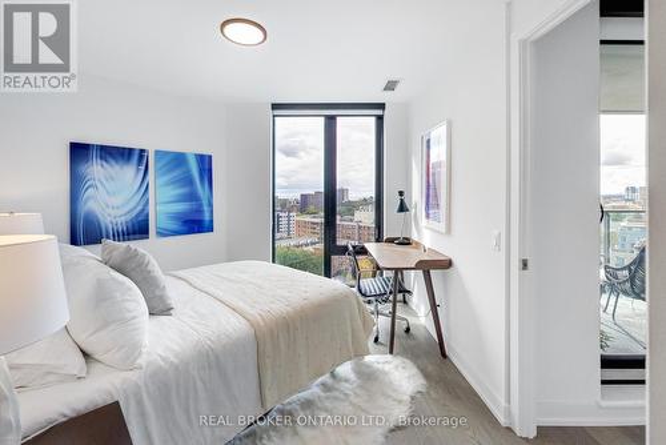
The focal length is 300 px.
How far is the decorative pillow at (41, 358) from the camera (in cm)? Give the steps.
Endpoints: (11, 378), (81, 350)
True size ≈ 27.1 cm
Size in the image = √((81 - 11)² + (378 - 350)²) = 75 px
Distance = focal length × true size / size in the image = 300 × 27.1 / 75 = 108.4 cm
